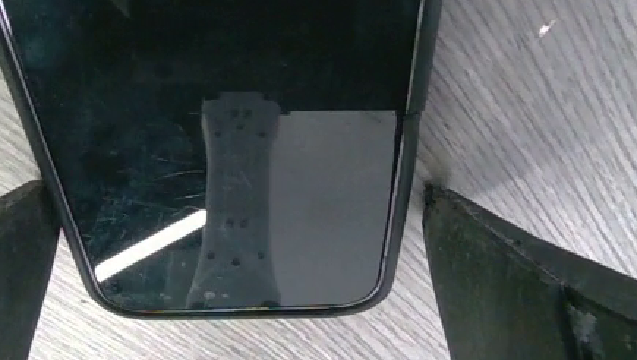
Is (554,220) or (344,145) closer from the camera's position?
(344,145)

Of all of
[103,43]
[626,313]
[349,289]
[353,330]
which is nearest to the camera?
[626,313]

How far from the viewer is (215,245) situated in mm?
143

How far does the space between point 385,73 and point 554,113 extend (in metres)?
0.045

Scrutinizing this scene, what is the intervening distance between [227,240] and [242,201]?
1.4 cm

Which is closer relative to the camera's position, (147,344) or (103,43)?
(103,43)

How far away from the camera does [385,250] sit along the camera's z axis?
0.149m

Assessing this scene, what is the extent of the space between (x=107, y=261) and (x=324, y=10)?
0.081m

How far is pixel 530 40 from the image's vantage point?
0.124 metres

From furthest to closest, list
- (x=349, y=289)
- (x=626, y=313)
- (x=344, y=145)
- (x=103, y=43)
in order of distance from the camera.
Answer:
(x=349, y=289) > (x=344, y=145) > (x=103, y=43) > (x=626, y=313)

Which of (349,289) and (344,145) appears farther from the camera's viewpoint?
(349,289)

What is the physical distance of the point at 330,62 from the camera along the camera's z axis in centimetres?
11.0

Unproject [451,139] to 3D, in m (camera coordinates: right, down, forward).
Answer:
(0.028, -0.009, 0.141)

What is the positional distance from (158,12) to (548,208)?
10.6 centimetres

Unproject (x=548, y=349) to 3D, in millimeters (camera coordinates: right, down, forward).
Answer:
(31, 23, 93)

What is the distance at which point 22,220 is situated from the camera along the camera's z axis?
123 millimetres

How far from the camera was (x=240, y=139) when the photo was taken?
121 millimetres

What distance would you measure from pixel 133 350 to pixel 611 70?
0.155 metres

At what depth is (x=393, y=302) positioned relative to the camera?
18.6 cm

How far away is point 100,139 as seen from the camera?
11.8 centimetres

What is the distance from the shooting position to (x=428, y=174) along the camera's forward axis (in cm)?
14.9

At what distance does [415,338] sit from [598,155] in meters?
0.083

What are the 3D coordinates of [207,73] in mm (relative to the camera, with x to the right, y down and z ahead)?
(-20, -19, 109)
